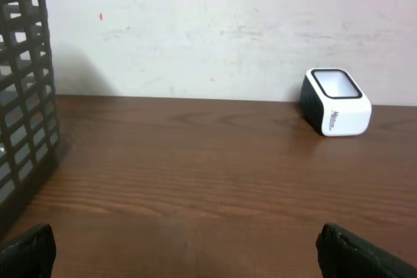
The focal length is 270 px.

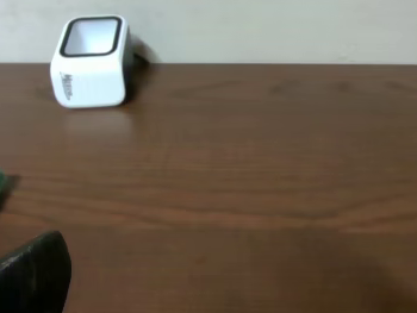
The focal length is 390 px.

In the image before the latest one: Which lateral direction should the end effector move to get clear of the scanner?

left

